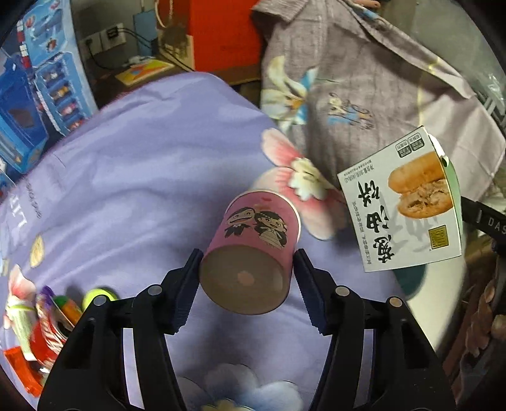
If an object at the centre and the purple cloth at (138, 189) were listed from left to right, would the purple cloth at (138, 189) be listed before or after the centre object?
Before

If I push the purple cloth at (138, 189) from its left side, will it move toward the centre or away from the centre of the photo?
Toward the centre

